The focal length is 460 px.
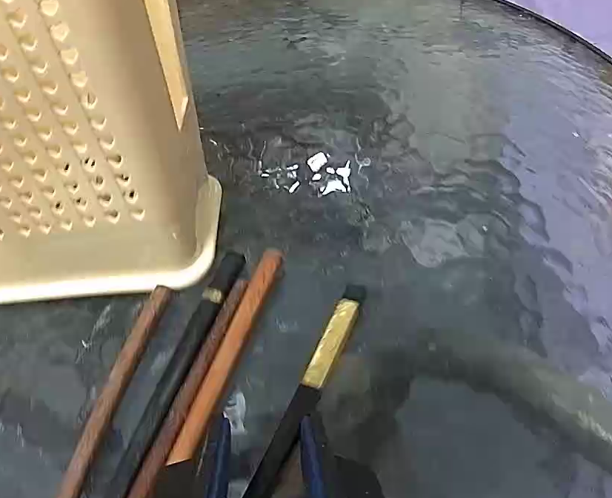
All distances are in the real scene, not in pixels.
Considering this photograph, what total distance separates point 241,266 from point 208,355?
0.132ft

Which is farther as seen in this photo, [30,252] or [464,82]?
[464,82]

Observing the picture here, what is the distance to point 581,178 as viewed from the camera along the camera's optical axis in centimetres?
20.7

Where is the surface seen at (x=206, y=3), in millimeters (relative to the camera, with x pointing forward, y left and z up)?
(418, 96, 259)

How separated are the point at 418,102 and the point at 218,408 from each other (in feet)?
0.667

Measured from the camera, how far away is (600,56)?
320 millimetres

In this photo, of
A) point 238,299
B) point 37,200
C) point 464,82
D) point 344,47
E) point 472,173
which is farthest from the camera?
point 344,47

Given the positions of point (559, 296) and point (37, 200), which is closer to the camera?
point (37, 200)

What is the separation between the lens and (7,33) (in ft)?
0.277

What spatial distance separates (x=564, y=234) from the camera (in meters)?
0.180

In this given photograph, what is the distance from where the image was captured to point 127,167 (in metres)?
0.125

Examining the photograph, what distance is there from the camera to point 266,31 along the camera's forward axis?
0.340m

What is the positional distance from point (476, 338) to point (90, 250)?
14.0 cm

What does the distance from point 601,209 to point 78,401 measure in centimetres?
24.3

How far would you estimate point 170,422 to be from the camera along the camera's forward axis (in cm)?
12.9

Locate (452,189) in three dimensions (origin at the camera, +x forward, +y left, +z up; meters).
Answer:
(0.200, -0.067, 0.028)

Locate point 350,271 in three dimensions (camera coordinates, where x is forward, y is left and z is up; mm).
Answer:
(170, -17, -8)

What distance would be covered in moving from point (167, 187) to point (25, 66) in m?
0.059

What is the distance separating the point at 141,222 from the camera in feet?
0.469

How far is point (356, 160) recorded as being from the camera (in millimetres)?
215

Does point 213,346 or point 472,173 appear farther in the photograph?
point 472,173

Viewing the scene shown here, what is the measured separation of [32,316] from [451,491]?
0.169 metres

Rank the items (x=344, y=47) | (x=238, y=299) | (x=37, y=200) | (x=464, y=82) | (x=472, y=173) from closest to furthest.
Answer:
(x=37, y=200)
(x=238, y=299)
(x=472, y=173)
(x=464, y=82)
(x=344, y=47)
